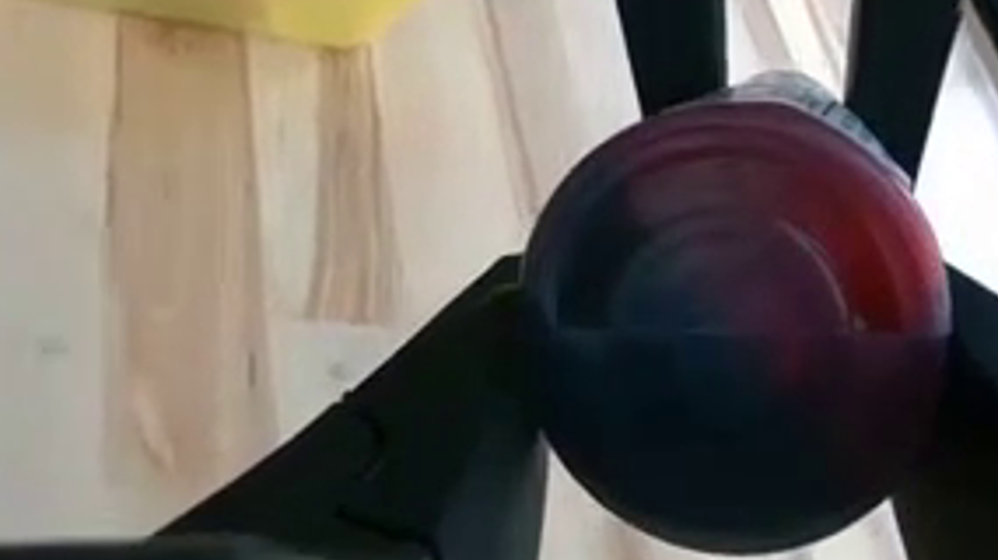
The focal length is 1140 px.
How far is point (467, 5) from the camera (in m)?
0.448
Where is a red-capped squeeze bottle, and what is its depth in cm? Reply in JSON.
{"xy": [737, 281], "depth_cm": 8.5}
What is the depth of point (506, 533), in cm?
8.0
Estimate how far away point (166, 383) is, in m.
0.296
